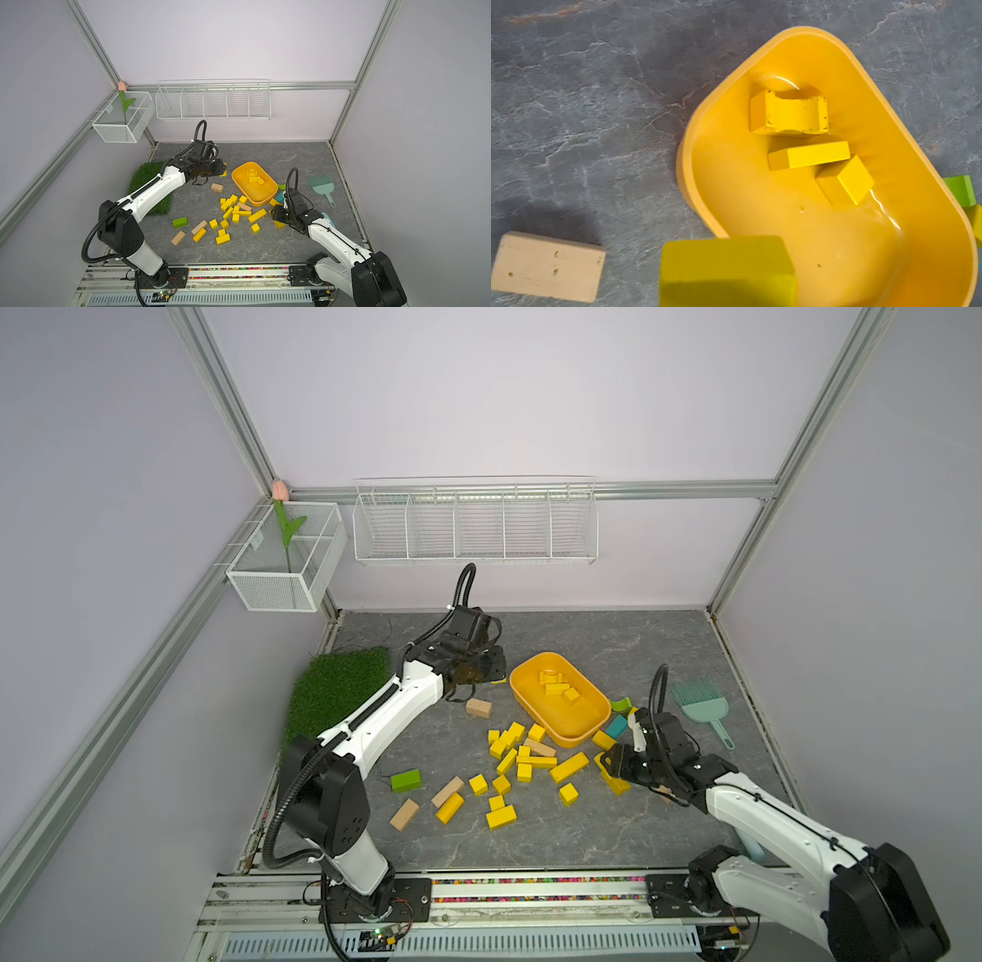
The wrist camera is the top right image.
> The spot at column 731, row 193 closer than the yellow building block near column 727, row 306?
No.
> closest to cam between the spot at column 623, row 273 and the spot at column 873, row 184?
The spot at column 623, row 273.
> Looking at this photo, what's the depth of the spot at column 822, row 151?
Around 29.8 centimeters.
> is the spot at column 852, row 207 nearer to camera compared to the spot at column 686, row 116
No.
